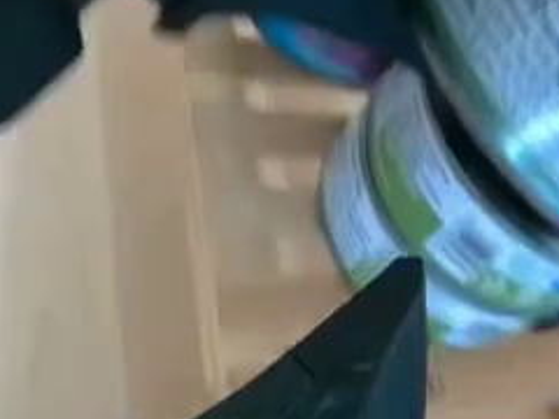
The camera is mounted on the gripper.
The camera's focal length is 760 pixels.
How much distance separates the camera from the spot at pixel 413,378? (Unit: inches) The camera is 3.3 in from the spot at pixel 413,378.
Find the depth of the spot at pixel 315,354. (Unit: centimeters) Approximately 7.5 cm.
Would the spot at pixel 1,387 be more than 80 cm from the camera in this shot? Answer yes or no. no
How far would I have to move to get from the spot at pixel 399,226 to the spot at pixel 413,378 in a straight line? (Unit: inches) Straight line: 4.4 in.
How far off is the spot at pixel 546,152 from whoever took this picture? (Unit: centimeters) The depth is 13.6 cm.
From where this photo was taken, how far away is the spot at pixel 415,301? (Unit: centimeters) The spot at pixel 415,301 sits about 8.8 cm away.
